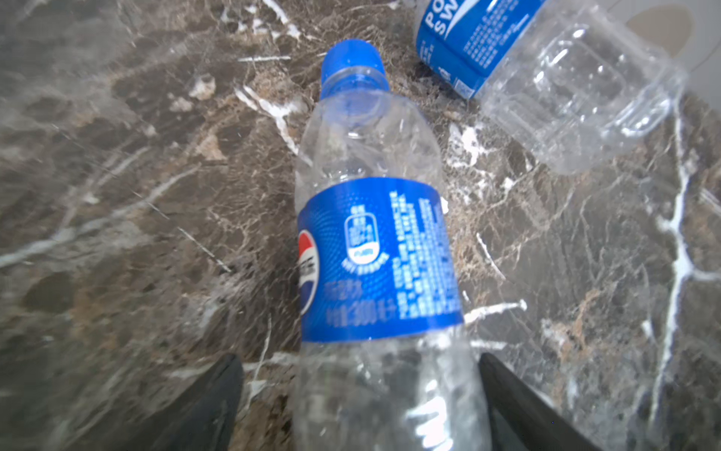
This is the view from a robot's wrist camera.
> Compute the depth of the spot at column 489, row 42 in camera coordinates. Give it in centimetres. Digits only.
12.4
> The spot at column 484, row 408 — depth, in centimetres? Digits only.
7.0
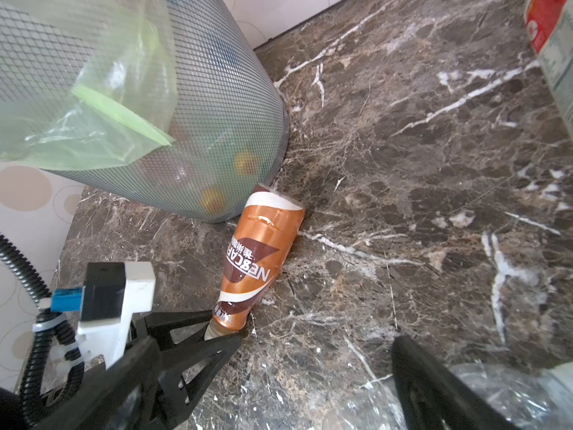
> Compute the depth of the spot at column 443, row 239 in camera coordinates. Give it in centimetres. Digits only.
20.2
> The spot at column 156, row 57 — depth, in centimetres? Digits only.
15.1
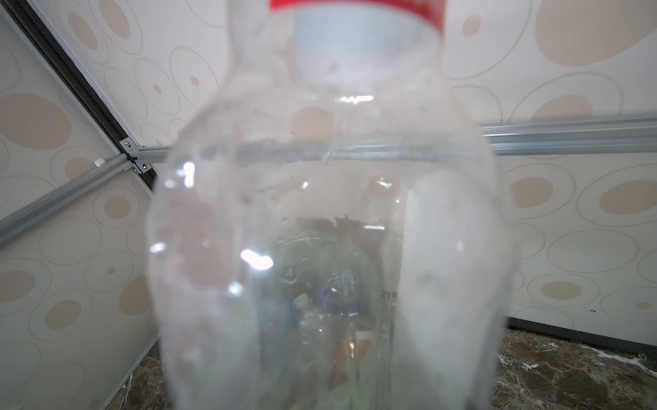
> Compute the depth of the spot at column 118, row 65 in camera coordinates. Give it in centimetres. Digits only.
47.0
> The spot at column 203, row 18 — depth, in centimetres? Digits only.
35.5
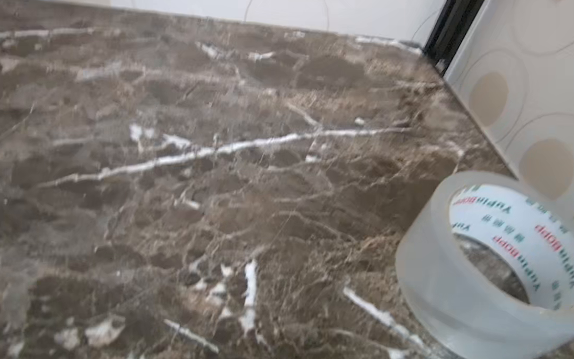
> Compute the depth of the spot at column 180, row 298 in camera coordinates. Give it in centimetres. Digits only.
17.4
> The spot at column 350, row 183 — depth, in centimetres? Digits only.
25.5
